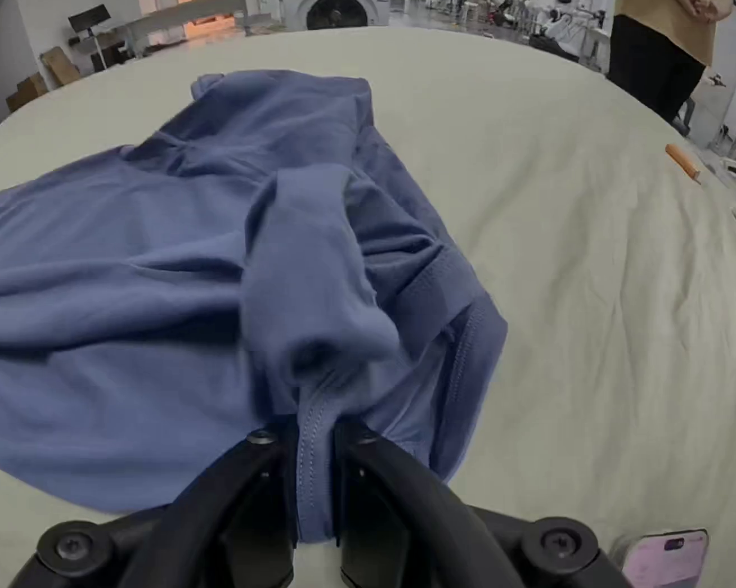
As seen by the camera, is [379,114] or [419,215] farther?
[379,114]

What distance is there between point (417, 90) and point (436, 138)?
123 millimetres

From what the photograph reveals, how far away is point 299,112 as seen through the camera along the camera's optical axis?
0.862ft

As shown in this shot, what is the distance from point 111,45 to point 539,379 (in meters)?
6.716

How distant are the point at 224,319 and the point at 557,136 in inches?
14.06

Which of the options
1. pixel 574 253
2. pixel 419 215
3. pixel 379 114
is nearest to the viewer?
pixel 574 253

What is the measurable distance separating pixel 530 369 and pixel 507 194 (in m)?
0.125

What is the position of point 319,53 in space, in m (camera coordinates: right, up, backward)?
(-0.065, 0.389, -0.417)

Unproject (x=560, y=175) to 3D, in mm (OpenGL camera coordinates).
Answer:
(166, 96, -230)

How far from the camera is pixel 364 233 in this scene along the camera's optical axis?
0.693 ft

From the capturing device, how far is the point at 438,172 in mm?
216

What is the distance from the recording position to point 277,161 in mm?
241

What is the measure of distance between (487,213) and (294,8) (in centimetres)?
185.0

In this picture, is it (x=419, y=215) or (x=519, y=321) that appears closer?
(x=519, y=321)

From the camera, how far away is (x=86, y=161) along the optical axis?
8.63 inches

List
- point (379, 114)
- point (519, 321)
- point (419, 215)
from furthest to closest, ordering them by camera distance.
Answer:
point (379, 114)
point (419, 215)
point (519, 321)

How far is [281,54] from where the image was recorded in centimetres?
42.0

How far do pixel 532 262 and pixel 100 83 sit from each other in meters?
0.914

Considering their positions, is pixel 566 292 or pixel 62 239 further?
pixel 62 239

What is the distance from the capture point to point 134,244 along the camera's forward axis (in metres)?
0.199

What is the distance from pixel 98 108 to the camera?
33.2 centimetres

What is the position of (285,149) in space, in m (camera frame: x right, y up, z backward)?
(-0.067, 0.121, -0.243)

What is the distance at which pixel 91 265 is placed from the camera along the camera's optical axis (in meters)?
0.176
